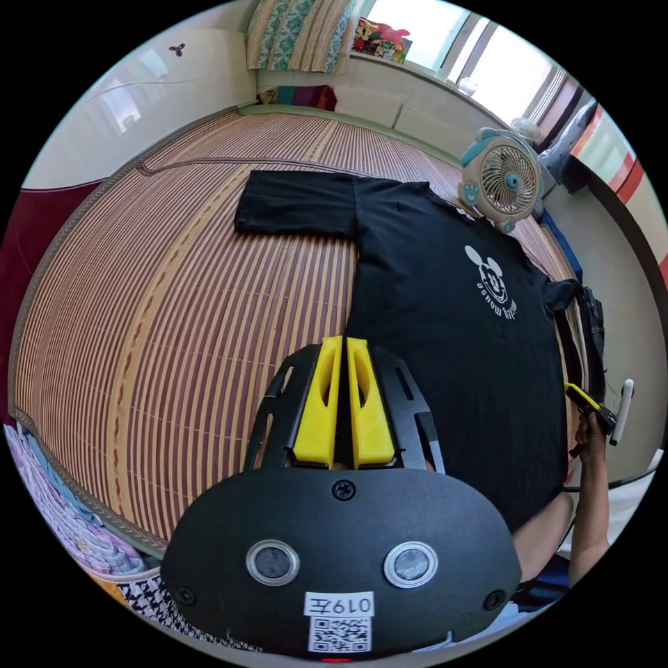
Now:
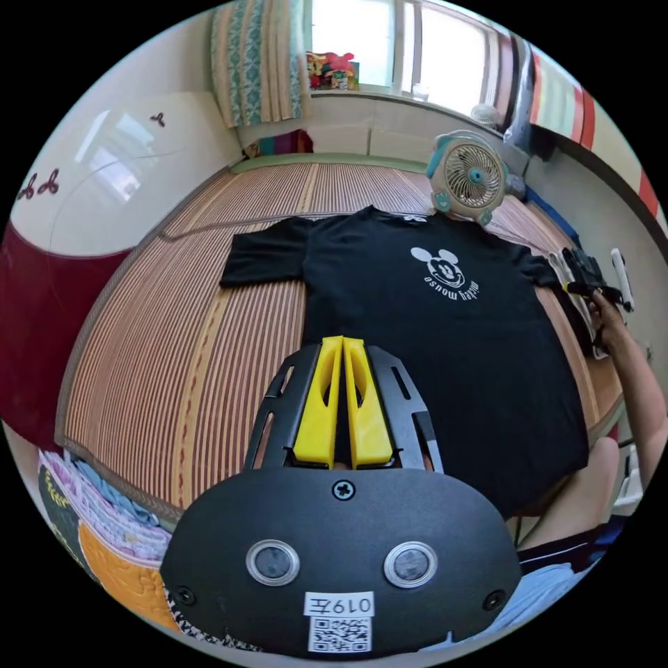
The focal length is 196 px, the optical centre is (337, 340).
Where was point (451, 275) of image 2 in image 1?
[497, 288]
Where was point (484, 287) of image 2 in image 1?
[520, 308]
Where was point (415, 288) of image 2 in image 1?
[468, 291]
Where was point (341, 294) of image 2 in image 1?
[384, 279]
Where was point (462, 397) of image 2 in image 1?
[499, 433]
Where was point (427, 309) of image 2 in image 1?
[478, 322]
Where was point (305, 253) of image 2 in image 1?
[330, 210]
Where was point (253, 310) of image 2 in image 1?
[246, 279]
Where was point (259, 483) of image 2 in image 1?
on the gripper
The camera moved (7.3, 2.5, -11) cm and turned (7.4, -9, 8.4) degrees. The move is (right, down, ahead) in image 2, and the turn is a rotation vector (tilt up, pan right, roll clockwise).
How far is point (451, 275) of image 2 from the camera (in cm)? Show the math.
Match in image 1: (497, 288)
Lens distortion: too large to triangulate
Depth by eye ≈ 35.2 cm
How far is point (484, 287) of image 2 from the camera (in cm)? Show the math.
Match in image 1: (520, 308)
Lens distortion: too large to triangulate
Depth by eye ≈ 34.4 cm
